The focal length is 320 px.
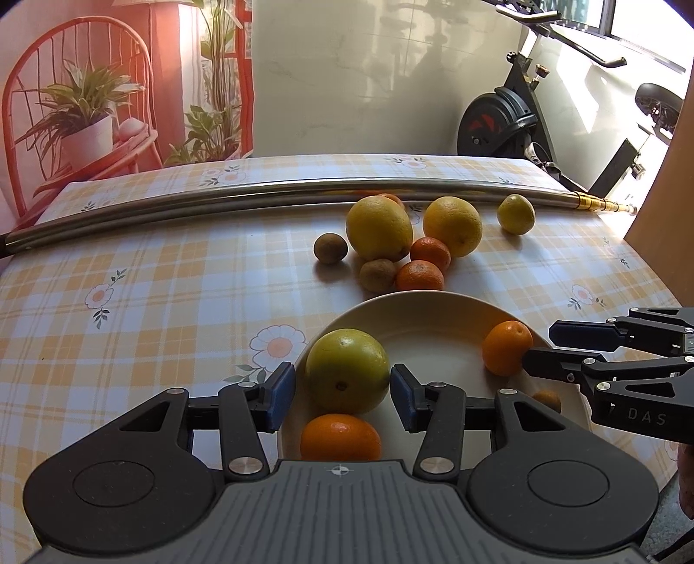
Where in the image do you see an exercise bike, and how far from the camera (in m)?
(499, 126), 1.052 m

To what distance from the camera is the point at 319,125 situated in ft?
4.237

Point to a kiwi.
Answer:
(548, 399)

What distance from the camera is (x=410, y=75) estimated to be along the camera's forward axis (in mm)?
1194

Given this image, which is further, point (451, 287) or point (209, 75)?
point (209, 75)

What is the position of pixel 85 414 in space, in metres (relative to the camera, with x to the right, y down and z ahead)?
(-0.175, 0.082, 0.159)

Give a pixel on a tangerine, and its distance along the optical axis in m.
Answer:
[341,436], 0.131 m

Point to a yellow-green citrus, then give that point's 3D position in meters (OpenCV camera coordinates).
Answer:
(347, 371), at (0.003, 0.035, 0.144)

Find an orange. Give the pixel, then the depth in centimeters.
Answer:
(506, 347), 18.9 centimeters

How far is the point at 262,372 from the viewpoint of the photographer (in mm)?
203

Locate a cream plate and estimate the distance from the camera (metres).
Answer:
(434, 297), 0.226 metres

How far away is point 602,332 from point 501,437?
0.540 ft

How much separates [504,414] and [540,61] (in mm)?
1629

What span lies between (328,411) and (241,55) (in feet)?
3.780

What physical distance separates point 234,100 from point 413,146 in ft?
2.964

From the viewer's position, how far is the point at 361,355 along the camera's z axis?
14.5cm

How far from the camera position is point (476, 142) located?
1.196 metres

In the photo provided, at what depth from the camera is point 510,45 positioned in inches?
42.69

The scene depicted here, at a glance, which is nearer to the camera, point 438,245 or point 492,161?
point 438,245

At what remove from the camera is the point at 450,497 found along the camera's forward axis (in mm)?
50

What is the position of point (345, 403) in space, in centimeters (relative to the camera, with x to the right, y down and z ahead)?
(0.2, 5.2, 14.8)

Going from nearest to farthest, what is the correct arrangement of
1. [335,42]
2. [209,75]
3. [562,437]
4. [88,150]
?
[562,437] → [88,150] → [209,75] → [335,42]

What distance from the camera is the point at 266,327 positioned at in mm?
229
